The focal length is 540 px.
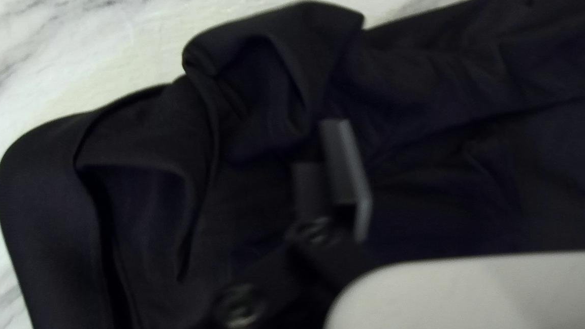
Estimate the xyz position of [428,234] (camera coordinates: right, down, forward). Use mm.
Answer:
(78, 40, 321)

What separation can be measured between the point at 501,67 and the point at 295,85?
0.547ft

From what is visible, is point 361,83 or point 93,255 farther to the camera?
point 361,83

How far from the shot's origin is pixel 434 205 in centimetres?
31.0

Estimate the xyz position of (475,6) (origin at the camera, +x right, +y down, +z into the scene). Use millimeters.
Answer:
(108, -94, 322)

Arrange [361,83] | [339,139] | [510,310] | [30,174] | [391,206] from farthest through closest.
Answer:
[391,206] → [361,83] → [30,174] → [339,139] → [510,310]

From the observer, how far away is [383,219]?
29.8 centimetres

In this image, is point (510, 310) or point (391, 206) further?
point (391, 206)

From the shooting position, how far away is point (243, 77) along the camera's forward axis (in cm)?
21.7

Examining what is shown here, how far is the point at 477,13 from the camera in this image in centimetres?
32.4

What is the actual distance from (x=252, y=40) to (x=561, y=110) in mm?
255

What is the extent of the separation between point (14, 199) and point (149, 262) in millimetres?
68

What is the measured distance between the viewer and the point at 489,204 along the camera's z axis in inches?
12.96

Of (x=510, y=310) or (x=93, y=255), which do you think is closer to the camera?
(x=510, y=310)

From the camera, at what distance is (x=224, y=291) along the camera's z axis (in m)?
0.10

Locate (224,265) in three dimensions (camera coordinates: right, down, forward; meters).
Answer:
(-0.029, 0.042, 0.226)

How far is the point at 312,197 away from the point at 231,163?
0.09 meters

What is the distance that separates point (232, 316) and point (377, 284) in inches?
1.16

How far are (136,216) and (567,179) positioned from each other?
303 millimetres

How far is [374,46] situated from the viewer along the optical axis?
0.29 m

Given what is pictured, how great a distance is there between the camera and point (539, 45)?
33.5cm

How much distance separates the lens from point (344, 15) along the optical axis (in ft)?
0.75

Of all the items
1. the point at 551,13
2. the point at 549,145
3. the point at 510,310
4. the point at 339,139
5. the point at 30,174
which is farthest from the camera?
the point at 549,145
